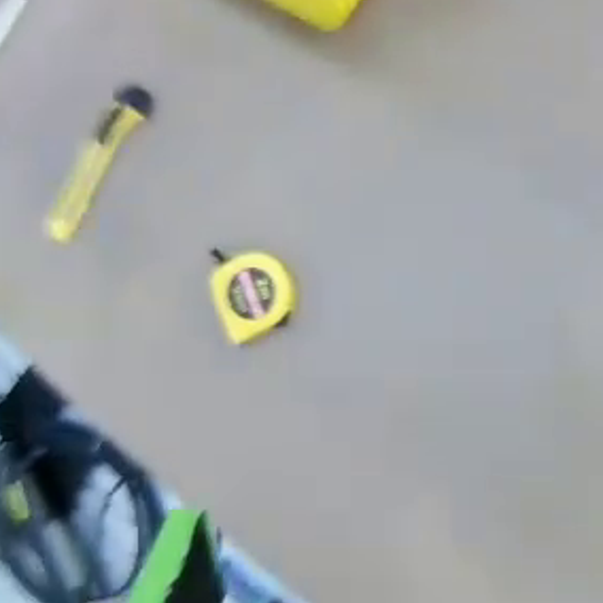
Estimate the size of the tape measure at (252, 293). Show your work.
True size ≈ 6.3 cm
Edges: (252, 253), (252, 338)
Size in the image = 338 - 253 = 85 px
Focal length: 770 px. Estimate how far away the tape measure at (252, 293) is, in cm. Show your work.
Depth = focal length * true size / size in the image = 770 * 6.3 / 85 = 57.1 cm
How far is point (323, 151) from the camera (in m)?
0.585
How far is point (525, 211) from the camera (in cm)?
55.6
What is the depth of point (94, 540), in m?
0.741
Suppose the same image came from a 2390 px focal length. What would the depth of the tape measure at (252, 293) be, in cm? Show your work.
Depth = focal length * true size / size in the image = 2390 * 6.3 / 85 = 177.1 cm
